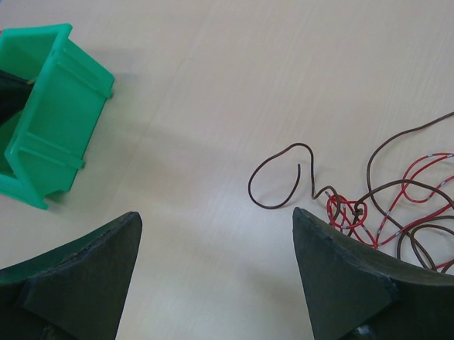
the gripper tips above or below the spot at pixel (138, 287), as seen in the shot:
above
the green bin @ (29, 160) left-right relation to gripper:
left
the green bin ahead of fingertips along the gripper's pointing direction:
4.3 inches
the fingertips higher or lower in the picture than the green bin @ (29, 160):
lower
